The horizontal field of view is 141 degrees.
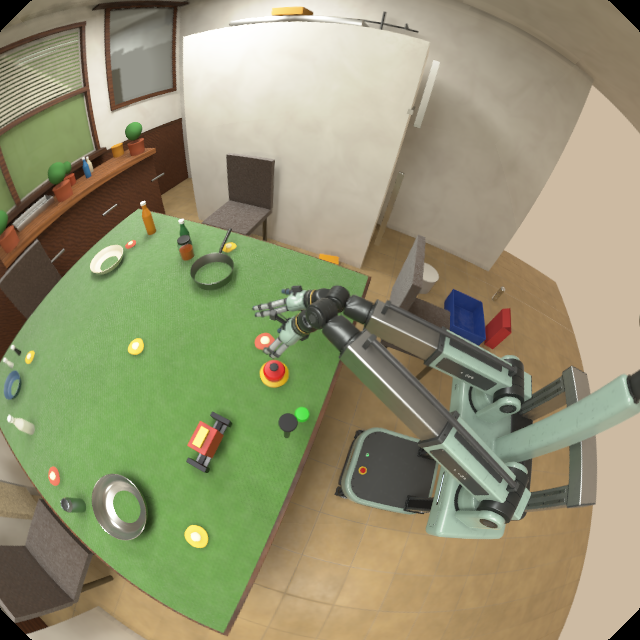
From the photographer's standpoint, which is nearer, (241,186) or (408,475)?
(408,475)

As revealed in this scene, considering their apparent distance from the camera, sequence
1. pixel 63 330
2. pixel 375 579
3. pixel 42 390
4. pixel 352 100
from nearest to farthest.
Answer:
pixel 42 390
pixel 63 330
pixel 375 579
pixel 352 100

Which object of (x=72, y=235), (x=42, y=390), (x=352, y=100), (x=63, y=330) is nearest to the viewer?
(x=42, y=390)

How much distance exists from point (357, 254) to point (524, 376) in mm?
2062

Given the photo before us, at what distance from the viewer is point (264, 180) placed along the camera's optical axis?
1941 millimetres

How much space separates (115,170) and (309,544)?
3335mm

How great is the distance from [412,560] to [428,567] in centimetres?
15.7

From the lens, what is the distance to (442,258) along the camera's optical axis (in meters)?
2.983

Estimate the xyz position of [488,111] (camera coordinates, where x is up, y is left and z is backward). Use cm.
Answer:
(209.1, -169.0, -160.5)

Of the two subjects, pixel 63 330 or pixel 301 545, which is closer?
pixel 63 330

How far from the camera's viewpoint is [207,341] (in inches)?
42.62

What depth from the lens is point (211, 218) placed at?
6.587ft

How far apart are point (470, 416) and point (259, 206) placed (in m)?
2.246

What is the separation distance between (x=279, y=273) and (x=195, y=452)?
97.2cm

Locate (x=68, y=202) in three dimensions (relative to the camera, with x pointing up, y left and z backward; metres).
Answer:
(0.971, 2.078, -1.258)

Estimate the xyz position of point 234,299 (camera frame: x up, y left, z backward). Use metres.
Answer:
(0.102, 0.424, -1.237)

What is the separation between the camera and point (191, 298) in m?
1.204

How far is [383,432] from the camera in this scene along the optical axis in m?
1.427

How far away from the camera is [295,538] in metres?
1.189

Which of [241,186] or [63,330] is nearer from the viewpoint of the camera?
[63,330]

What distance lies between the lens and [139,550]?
514 mm

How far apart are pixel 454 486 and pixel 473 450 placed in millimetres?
225

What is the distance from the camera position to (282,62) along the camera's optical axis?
124.1 cm
